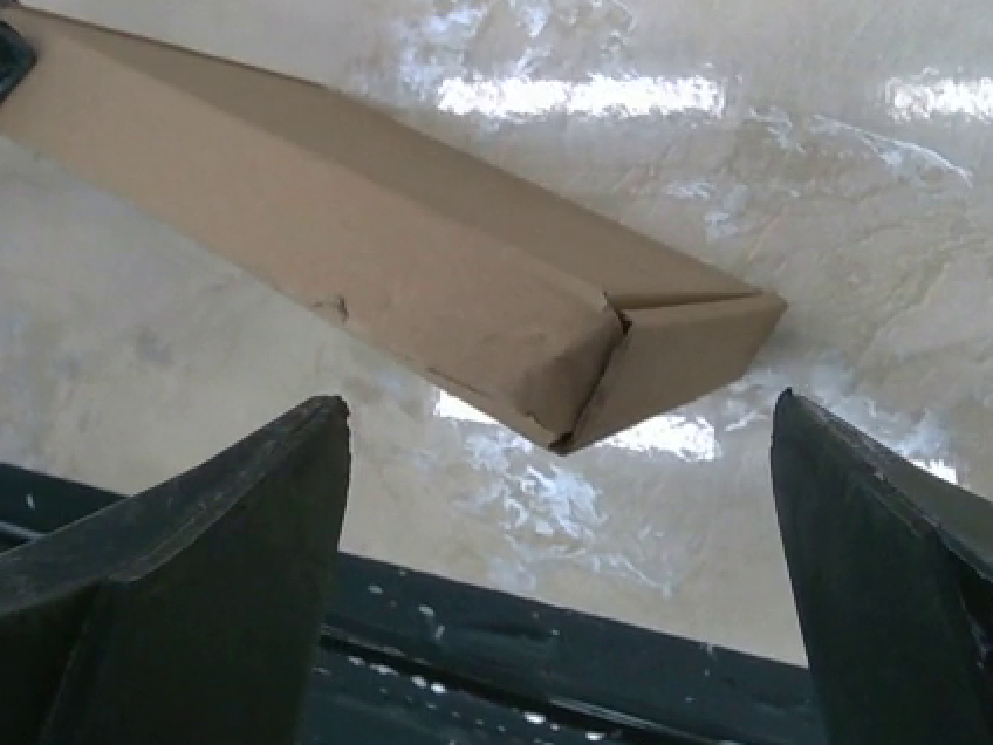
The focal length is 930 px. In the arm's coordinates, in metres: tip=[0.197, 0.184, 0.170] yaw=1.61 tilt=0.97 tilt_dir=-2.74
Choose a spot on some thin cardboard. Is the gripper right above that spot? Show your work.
Thin cardboard: at (542, 312)
Going straight down, the gripper lands at: (792, 364)
Offset right in the picture ≈ -0.014 m
Offset up in the picture ≈ 0.017 m
Picture right, in the arm's axes = (cos(yaw), sin(yaw)) = (cos(1.61), sin(1.61)) = (-0.039, 0.999)
Picture up, in the arm's axes = (-sin(yaw), cos(yaw)) = (-0.999, -0.039)
Move = offset right × picture right + offset up × picture up = -0.014 × (-0.039, 0.999) + 0.017 × (-0.999, -0.039) = (-0.016, -0.015) m
Target = tip + move = (0.197, 0.184) + (-0.016, -0.015) = (0.181, 0.169) m
Distance to move = √((-0.016)² + (-0.015)²) = 0.022 m
Lined up (within 0.02 m)? 0.022 ≥ 0.02, so no
